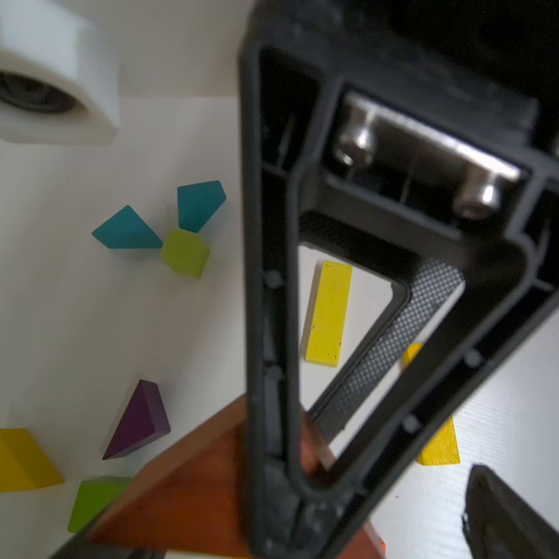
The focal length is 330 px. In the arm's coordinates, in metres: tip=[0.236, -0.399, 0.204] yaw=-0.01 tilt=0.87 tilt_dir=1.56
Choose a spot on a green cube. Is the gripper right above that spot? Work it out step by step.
Green cube: at (183, 251)
Going straight down, the gripper lands at: (321, 458)
Error right in the picture ~ -0.125 m
Error up in the picture ~ 0.162 m
Picture right, in the arm's axes = (cos(yaw), sin(yaw)) = (cos(-0.01), sin(-0.01)) = (1.000, -0.010)
Picture up, in the arm's axes = (-sin(yaw), cos(yaw)) = (0.010, 1.000)
Move = error right * picture right + error up * picture up = -0.125 * (1.000, -0.010) + 0.162 * (0.010, 1.000) = (-0.123, 0.163) m
Target = tip + move = (0.236, -0.399) + (-0.123, 0.163) = (0.113, -0.236) m
Length of the move = sqrt((-0.123)**2 + 0.163**2) = 0.204 m
Lined up (within 0.02 m)? 0.204 >= 0.02, so no
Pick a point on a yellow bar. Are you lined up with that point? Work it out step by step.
Yellow bar: at (436, 457)
Going straight down, the gripper lands at: (321, 458)
Error right in the picture ~ 0.090 m
Error up in the picture ~ 0.000 m
Picture right, in the arm's axes = (cos(yaw), sin(yaw)) = (cos(-0.01), sin(-0.01)) = (1.000, -0.010)
Picture up, in the arm's axes = (-sin(yaw), cos(yaw)) = (0.010, 1.000)
Move = error right * picture right + error up * picture up = 0.090 * (1.000, -0.010) + 0.000 * (0.010, 1.000) = (0.090, -0.001) m
Target = tip + move = (0.236, -0.399) + (0.090, -0.001) = (0.326, -0.400) m
Length of the move = sqrt(0.090**2 + (-0.001)**2) = 0.090 m
Lined up (within 0.02 m)? 0.090 >= 0.02, so no
